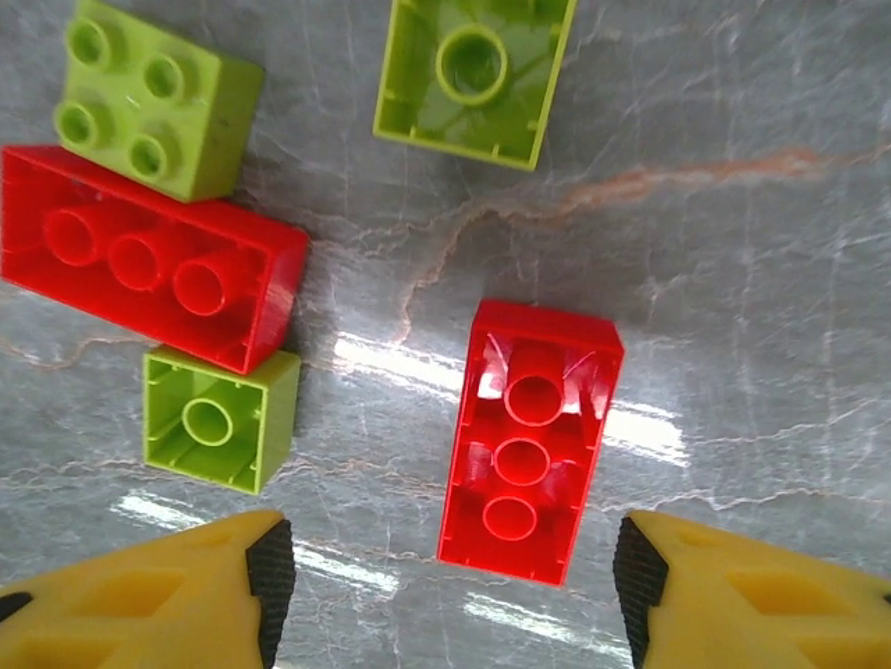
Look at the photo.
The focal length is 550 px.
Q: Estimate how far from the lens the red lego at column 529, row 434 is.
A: roughly 12.2 cm
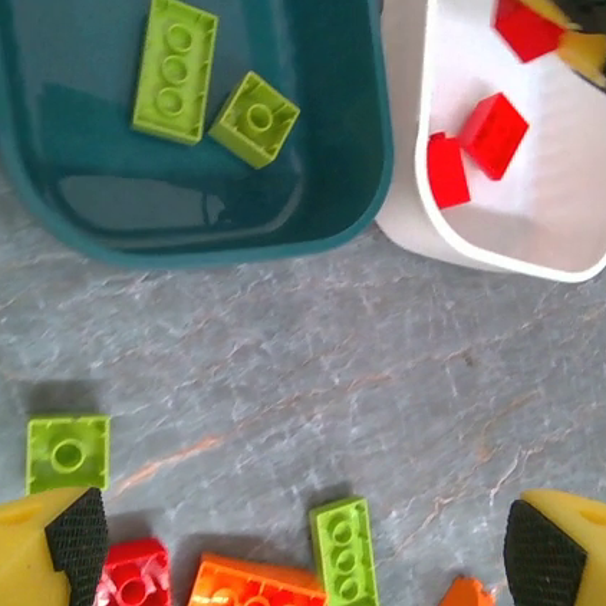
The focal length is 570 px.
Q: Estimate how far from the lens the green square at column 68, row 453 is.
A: roughly 23.5 cm
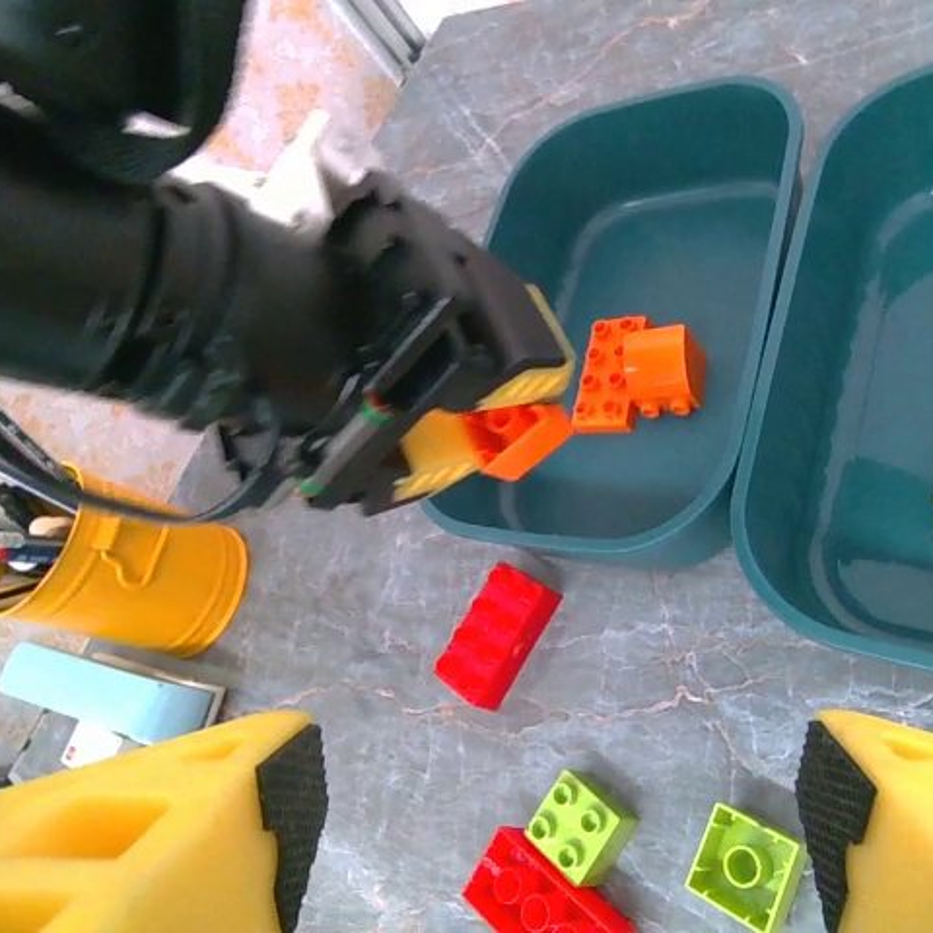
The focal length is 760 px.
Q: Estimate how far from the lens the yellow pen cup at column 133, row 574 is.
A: roughly 42.8 cm
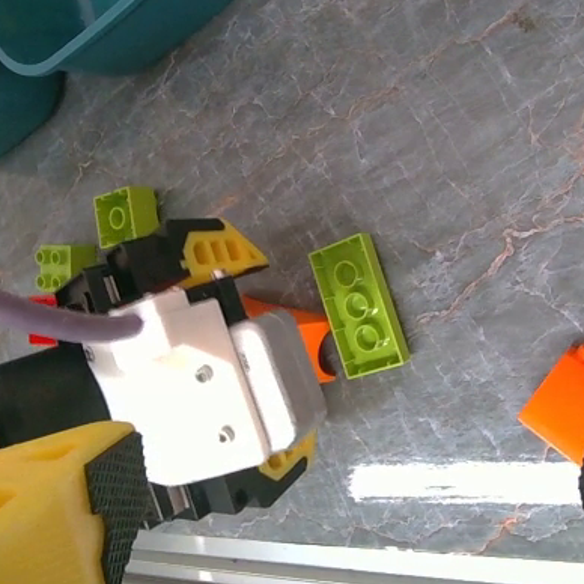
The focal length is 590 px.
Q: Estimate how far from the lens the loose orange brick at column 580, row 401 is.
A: roughly 22.0 cm
